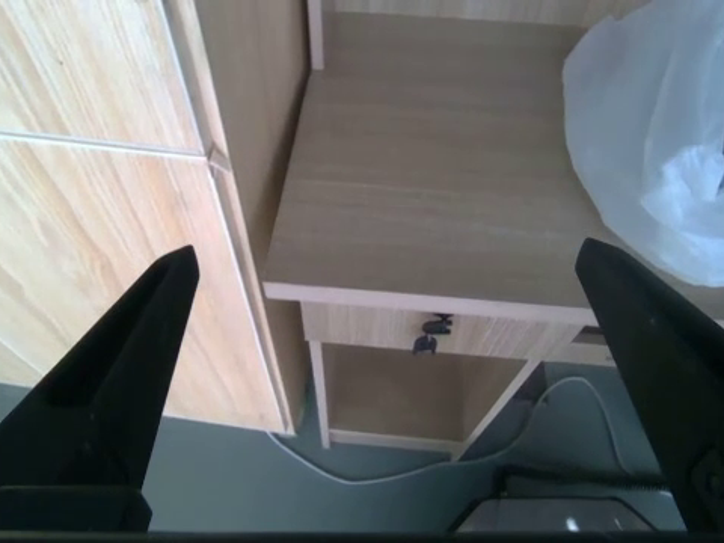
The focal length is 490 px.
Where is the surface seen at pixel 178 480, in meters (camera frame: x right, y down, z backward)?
(-0.372, 0.424, -0.988)

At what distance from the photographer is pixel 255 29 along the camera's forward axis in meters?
0.42

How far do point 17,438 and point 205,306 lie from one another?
0.52 m

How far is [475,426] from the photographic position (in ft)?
2.75

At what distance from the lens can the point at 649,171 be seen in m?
0.40

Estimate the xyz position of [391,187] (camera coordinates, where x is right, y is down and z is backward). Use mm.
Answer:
(30, -84, -510)

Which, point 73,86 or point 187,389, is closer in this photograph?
point 73,86

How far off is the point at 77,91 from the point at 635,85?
46.1 centimetres

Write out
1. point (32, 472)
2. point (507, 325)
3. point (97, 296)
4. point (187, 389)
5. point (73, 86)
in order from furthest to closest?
point (187, 389)
point (97, 296)
point (507, 325)
point (73, 86)
point (32, 472)

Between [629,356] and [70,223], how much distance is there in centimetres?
49.8

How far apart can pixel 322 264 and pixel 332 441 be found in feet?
2.21

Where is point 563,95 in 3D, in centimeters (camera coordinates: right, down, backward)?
(24.1, -21.1, -61.2)

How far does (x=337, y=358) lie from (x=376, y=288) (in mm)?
597

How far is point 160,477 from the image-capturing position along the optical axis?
991 millimetres

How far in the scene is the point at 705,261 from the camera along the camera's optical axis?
401 millimetres

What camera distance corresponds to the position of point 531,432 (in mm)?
1060

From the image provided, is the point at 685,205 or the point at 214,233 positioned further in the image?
the point at 214,233

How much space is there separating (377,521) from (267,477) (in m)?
0.23

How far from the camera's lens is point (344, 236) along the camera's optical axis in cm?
47.0

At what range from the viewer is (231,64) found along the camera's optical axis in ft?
1.23

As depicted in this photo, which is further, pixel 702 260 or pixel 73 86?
pixel 702 260

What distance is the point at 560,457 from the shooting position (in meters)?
1.03

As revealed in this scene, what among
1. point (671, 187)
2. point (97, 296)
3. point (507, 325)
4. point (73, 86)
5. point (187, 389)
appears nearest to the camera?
point (73, 86)
